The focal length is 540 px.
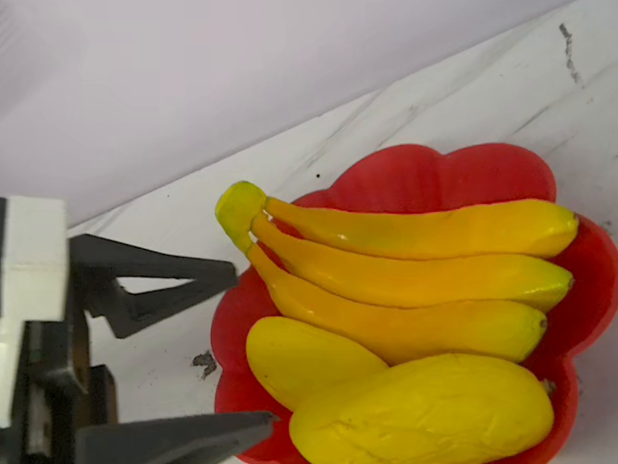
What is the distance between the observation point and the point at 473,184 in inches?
16.15

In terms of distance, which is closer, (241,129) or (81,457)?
(81,457)

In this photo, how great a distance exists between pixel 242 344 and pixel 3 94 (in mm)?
514

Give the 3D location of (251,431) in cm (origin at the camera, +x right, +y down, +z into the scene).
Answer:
(-2.4, 7.5, 22.1)

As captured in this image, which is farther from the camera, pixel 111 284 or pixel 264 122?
pixel 264 122

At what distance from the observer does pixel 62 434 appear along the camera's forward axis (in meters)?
0.206

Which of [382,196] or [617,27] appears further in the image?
[617,27]

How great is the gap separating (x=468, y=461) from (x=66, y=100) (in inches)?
23.87

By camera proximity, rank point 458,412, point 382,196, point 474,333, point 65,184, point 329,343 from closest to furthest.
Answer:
point 458,412, point 474,333, point 329,343, point 382,196, point 65,184

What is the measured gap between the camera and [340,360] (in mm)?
357

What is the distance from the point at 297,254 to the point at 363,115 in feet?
0.692

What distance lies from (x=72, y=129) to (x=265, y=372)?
499 millimetres

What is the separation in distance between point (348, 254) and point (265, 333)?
83mm

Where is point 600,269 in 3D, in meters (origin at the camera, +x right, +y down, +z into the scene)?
(0.136, 0.017, 0.321)

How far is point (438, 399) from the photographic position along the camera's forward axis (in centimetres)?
28.4

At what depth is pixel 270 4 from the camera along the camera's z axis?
0.560m

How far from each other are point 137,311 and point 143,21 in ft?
1.334

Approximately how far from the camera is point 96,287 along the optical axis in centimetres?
25.3

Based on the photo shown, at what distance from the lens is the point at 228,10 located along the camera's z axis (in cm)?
56.5

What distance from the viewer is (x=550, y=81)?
1.591 feet

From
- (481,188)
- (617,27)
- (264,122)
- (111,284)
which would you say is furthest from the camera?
(264,122)

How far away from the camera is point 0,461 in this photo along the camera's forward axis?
0.698 ft

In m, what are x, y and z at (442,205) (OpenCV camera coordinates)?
(0.088, -0.017, 0.429)
